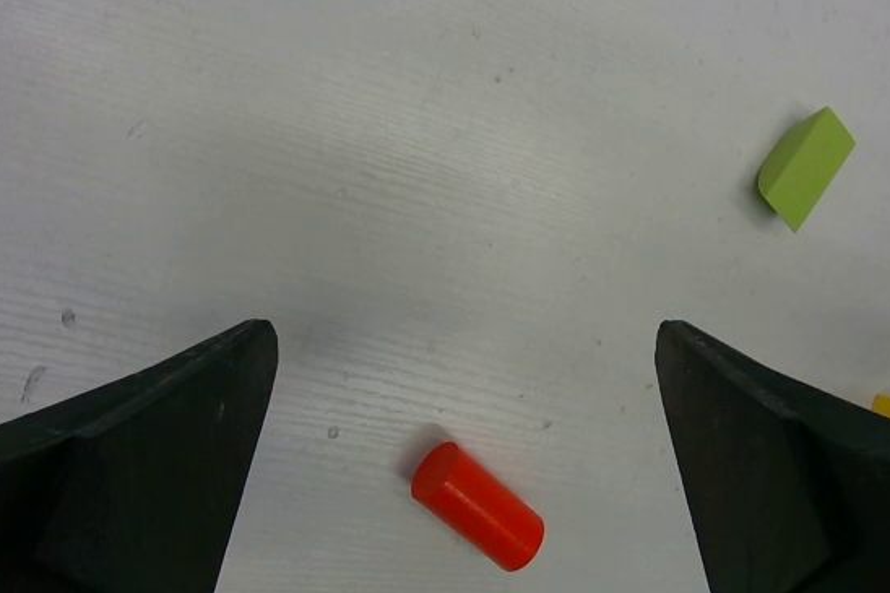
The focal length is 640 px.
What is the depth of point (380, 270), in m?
0.227
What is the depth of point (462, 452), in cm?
23.3
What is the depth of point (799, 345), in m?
0.302
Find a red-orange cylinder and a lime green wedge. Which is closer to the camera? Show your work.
Red-orange cylinder: pixel (478, 506), depth ~ 22.6 cm
Lime green wedge: pixel (806, 168), depth ~ 27.5 cm
Depths: 22.6 < 27.5
Answer: red-orange cylinder
